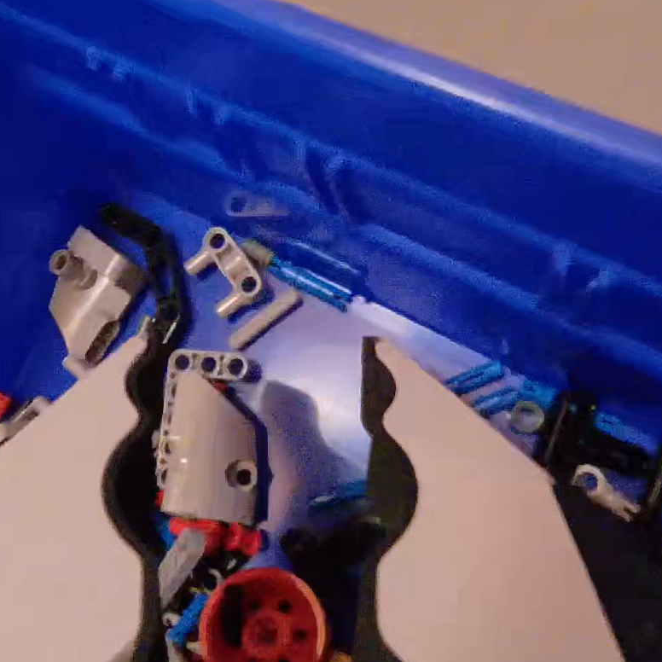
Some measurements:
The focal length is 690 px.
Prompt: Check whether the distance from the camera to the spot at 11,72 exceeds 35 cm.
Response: No

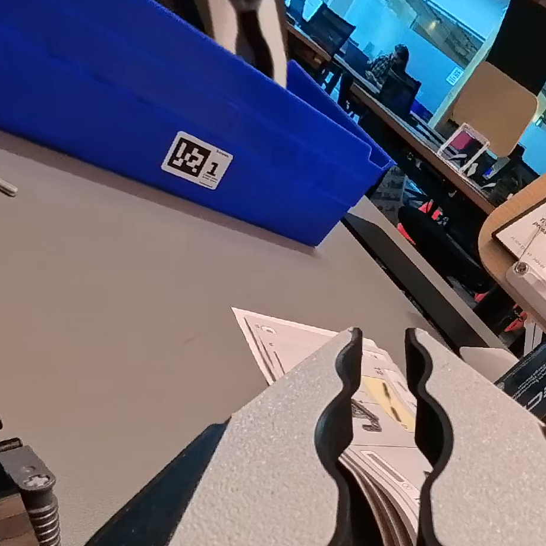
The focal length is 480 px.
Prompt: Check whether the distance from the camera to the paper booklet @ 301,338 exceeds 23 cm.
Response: Yes

